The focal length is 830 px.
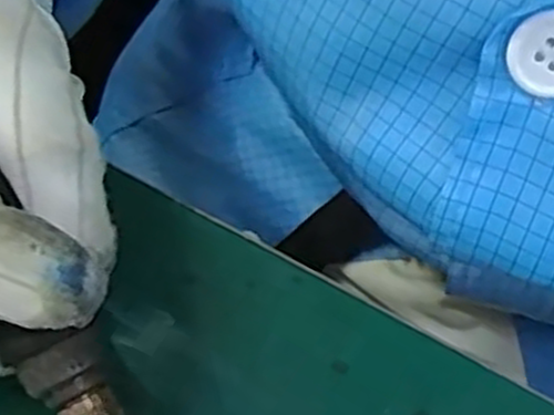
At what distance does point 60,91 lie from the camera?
202mm

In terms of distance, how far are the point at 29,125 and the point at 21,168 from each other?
0.033 ft

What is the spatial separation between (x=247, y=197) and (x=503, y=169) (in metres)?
0.18

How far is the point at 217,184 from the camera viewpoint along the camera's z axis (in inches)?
14.93

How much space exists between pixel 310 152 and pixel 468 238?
0.449 feet

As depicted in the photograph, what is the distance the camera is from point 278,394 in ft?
0.76

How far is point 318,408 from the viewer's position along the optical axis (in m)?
0.23

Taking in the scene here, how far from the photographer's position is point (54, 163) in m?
0.19

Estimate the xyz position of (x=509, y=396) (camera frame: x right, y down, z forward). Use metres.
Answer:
(0.067, 0.054, 0.232)

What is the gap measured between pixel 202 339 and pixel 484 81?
108 millimetres

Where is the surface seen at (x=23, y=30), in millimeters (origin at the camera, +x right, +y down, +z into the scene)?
(-59, -42, 205)

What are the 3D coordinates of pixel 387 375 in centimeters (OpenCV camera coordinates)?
(3.2, 4.9, 23.5)

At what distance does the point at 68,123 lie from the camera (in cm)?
19.9

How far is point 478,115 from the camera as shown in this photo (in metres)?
0.20

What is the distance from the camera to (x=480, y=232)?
208 mm

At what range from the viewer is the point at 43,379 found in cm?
18.4

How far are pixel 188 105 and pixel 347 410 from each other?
203 millimetres
